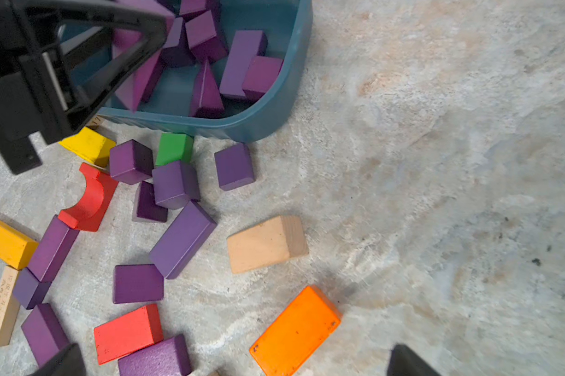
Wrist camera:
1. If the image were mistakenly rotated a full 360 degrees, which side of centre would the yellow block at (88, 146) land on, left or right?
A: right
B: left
B
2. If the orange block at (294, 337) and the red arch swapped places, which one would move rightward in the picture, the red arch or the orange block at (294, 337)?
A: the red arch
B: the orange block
A
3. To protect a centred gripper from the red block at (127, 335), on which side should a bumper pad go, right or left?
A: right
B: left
B
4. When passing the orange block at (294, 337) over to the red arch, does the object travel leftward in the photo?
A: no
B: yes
B
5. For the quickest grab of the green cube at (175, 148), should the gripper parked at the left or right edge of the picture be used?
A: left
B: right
A
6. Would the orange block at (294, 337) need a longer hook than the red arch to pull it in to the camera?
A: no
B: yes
A
